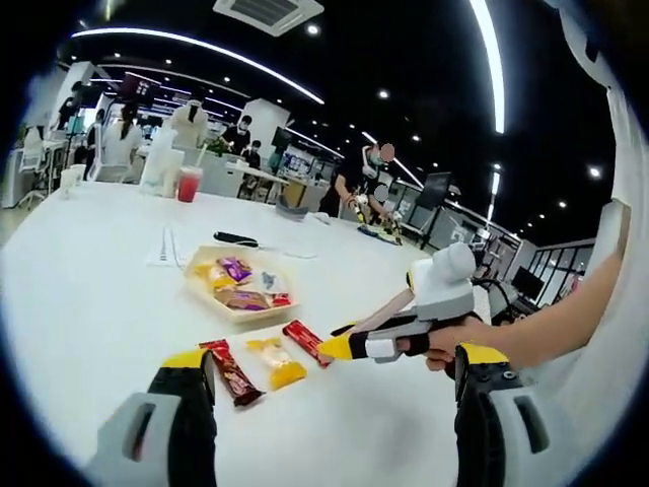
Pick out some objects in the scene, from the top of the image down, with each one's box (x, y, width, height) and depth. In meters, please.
1. white plastic bag: [140, 125, 43, 72], 0.529 m
2. computer monitor: [271, 127, 22, 23], 3.399 m
3. red drink cup: [177, 167, 26, 36], 0.604 m
4. computer monitor: [415, 172, 37, 38], 1.927 m
5. purple candy wrapper: [217, 257, 36, 27], 0.370 m
6. yellow wrapped snack: [194, 263, 42, 29], 0.310 m
7. brown wrapped snack: [214, 289, 57, 21], 0.290 m
8. red candy bar: [272, 293, 19, 14], 0.346 m
9. red candy bar: [283, 320, 50, 48], 0.300 m
10. yellow wrapped snack: [247, 338, 60, 53], 0.221 m
11. red candy bar: [199, 340, 65, 66], 0.178 m

